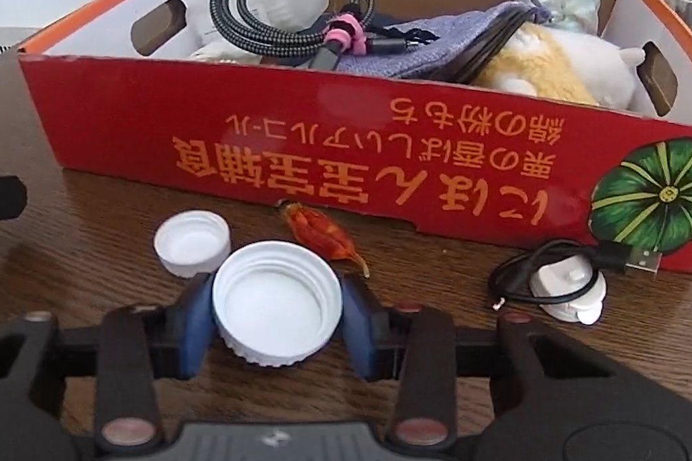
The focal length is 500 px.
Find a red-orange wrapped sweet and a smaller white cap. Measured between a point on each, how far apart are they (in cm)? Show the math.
Red-orange wrapped sweet: pixel (321, 237), depth: about 18.8 cm
Smaller white cap: pixel (190, 243), depth: about 19.5 cm
Offset in the image plane: about 5.1 cm
Depth offset = 19.5 - 18.8 = 0.7 cm
Straight-line distance = sqrt(offset in the image plane^2 + depth offset^2) = sqrt(5.1^2 + 0.7^2) = 5.1 cm
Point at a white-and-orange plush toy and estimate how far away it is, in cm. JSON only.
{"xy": [565, 69], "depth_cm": 20.0}
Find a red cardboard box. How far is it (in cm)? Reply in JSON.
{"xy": [384, 166], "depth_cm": 18.2}
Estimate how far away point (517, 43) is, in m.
0.210
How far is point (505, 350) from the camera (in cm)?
7.7
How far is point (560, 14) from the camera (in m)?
0.277
